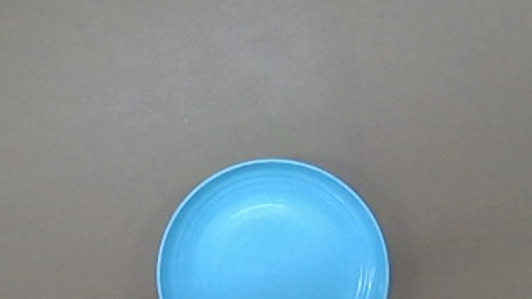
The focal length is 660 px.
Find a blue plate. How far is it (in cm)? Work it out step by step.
Location: (274, 259)
Edges: (157, 274), (388, 274)
Apparent size = 388 − 157 = 231 px
Actual size ≈ 19.6 cm
Distance = focal length × actual size / apparent size = 660 × 19.6 / 231 = 56.0 cm
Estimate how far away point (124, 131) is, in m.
0.583
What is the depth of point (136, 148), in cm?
58.3
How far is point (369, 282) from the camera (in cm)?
56.5
